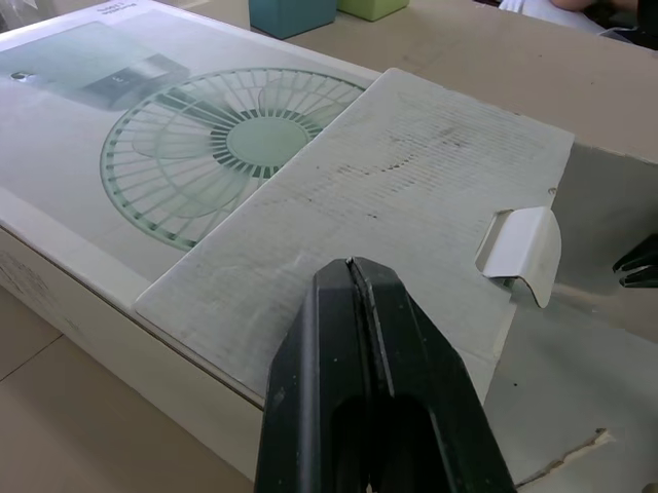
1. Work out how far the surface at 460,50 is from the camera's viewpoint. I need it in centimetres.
41.6cm
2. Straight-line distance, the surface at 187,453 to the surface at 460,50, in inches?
16.9in
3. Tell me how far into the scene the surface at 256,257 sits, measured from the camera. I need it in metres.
0.108m
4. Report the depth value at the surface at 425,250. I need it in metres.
0.113m
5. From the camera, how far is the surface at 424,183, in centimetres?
13.3cm
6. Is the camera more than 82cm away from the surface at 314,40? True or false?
false
